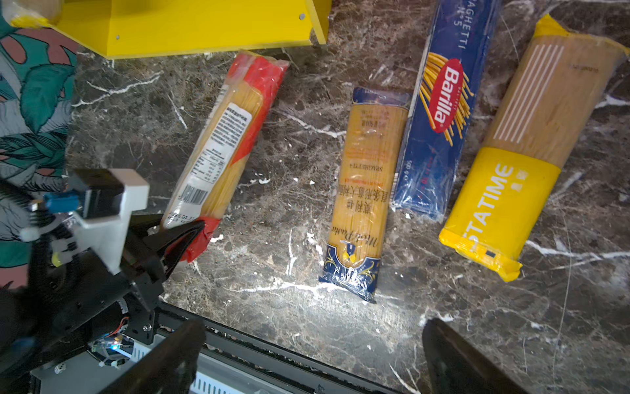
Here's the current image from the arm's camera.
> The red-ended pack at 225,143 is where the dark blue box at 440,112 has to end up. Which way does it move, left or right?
left
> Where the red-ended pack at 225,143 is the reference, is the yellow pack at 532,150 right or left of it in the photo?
right
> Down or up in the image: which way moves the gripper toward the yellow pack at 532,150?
up
